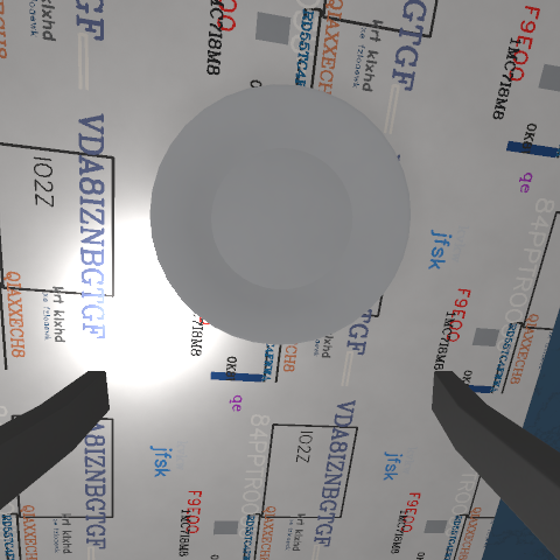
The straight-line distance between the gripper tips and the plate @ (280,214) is 276 mm.
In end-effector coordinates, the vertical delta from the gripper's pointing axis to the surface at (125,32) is 177 mm up.
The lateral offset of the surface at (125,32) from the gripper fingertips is 130 mm left.
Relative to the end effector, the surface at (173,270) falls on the left.
